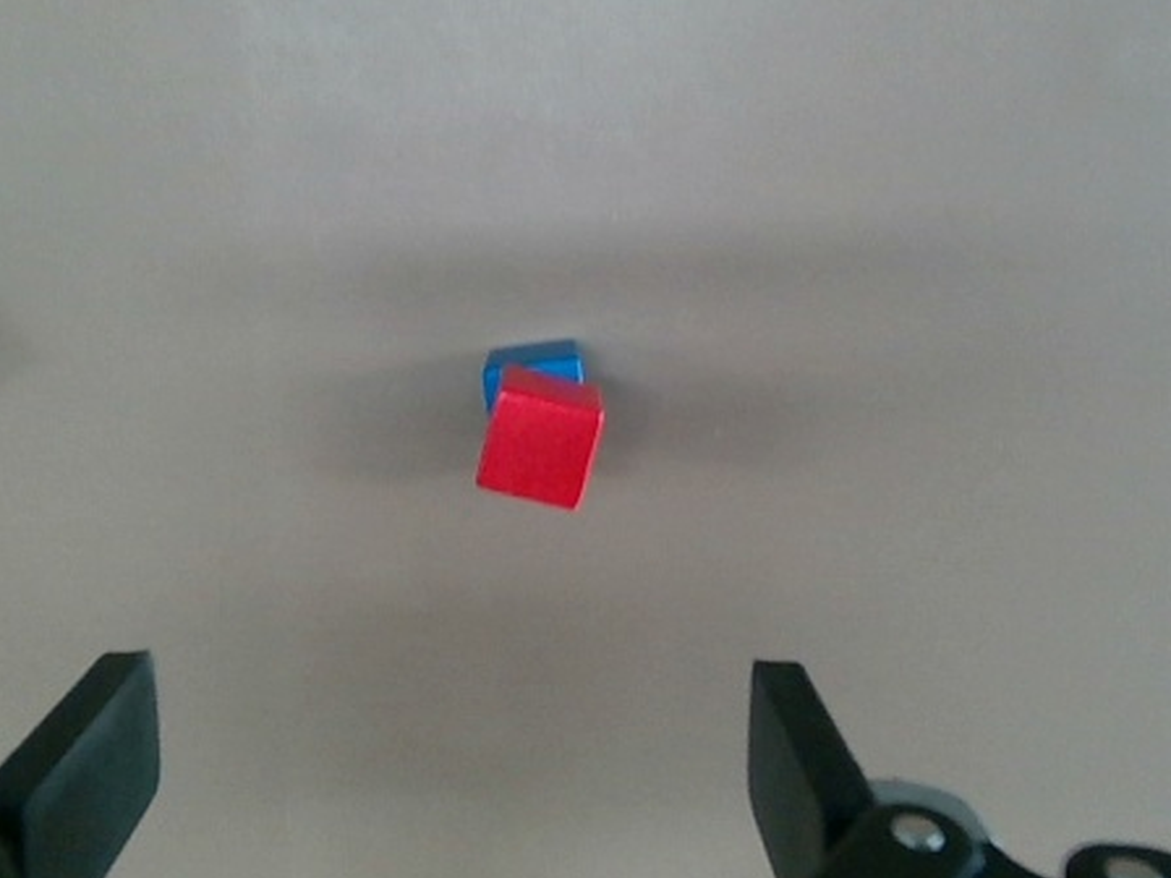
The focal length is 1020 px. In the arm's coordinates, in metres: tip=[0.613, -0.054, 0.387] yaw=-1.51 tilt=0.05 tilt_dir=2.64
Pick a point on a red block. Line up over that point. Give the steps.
Red block: at (550, 419)
Where the gripper would land: (521, 309)
Offset right in the image ≈ 0.015 m
Offset up in the image ≈ -0.035 m
Image right, in the arm's axes = (cos(yaw), sin(yaw)) = (cos(-1.51), sin(-1.51)) = (0.061, -0.998)
Image up, in the arm's axes = (-sin(yaw), cos(yaw)) = (0.998, 0.061)
Move = offset right * image right + offset up * image up = 0.015 * (0.061, -0.998) + (-0.035) * (0.998, 0.061) = (-0.034, -0.017) m
Goal = tip + move = (0.613, -0.054) + (-0.034, -0.017) = (0.579, -0.071) m
Distance to move = sqrt((-0.034)^2 + (-0.017)^2) = 0.038 m
Lined up before the move (within 0.02 m)? 0.038 >= 0.02, so no
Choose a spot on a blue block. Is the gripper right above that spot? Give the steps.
Blue block: at (555, 359)
Where the gripper would land: (521, 309)
Offset right in the image ≈ 0.018 m
Offset up in the image ≈ -0.020 m
Image right, in the arm's axes = (cos(yaw), sin(yaw)) = (cos(-1.51), sin(-1.51)) = (0.061, -0.998)
Image up, in the arm's axes = (-sin(yaw), cos(yaw)) = (0.998, 0.061)
Move = offset right * image right + offset up * image up = 0.018 * (0.061, -0.998) + (-0.020) * (0.998, 0.061) = (-0.019, -0.019) m
Goal = tip + move = (0.613, -0.054) + (-0.019, -0.019) = (0.594, -0.073) m
Distance to move = sqrt((-0.019)^2 + (-0.019)^2) = 0.027 m
Lined up (within 0.02 m)? 0.027 >= 0.02, so no
